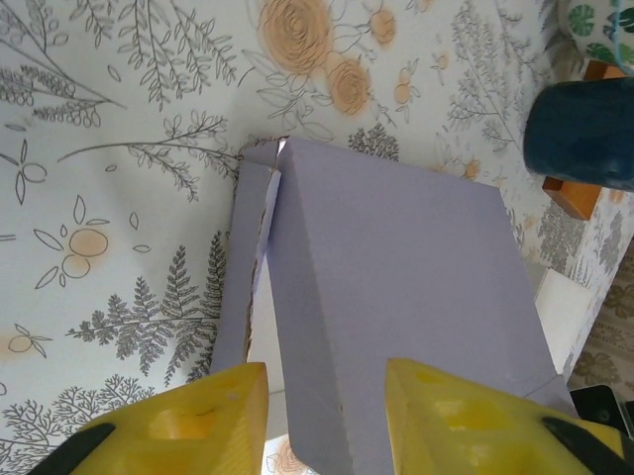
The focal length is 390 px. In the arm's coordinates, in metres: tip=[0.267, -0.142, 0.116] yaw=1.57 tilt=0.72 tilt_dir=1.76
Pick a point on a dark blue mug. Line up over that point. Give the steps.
Dark blue mug: at (580, 126)
Spot straight below the gripper: (171, 261)
Gap right in the picture: about 0.311 m
Gap up in the picture: about 0.044 m
Picture right, in the arm's axes = (cos(yaw), sin(yaw)) = (cos(1.57), sin(1.57)) = (0.001, 1.000)
Picture up, in the arm's axes = (-sin(yaw), cos(yaw)) = (-1.000, 0.001)
Move = gap right * picture right + gap up * picture up = 0.311 * (0.001, 1.000) + 0.044 * (-1.000, 0.001) = (-0.044, 0.311) m
Target = tip + move = (0.267, -0.142) + (-0.044, 0.311) = (0.223, 0.169) m
Length of the move = sqrt((-0.044)^2 + 0.311^2) = 0.314 m
Lined up before moving (within 0.02 m)? 0.314 >= 0.02, so no
